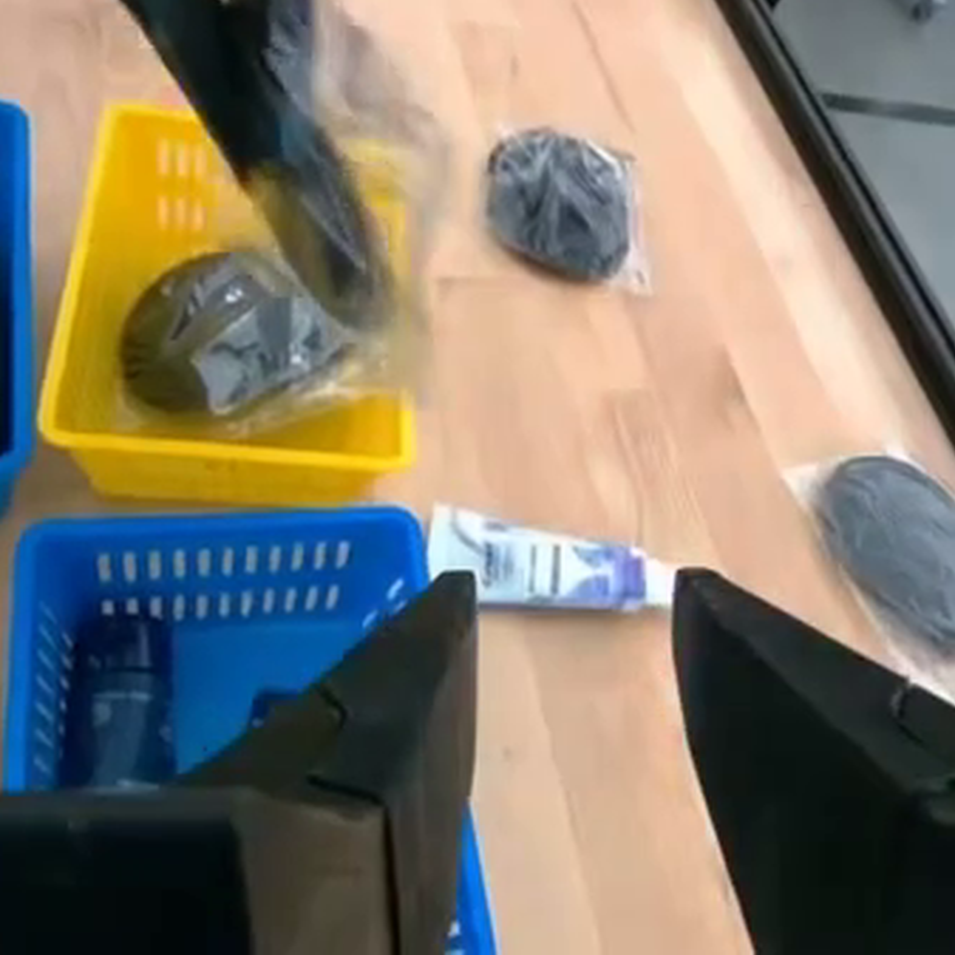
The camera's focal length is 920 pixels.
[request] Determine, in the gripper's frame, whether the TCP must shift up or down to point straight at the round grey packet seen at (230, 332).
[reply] Down
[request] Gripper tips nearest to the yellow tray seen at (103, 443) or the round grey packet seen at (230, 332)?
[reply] The yellow tray
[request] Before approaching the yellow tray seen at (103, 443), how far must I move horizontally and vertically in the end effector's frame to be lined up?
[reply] 12.1 cm left, 3.6 cm down
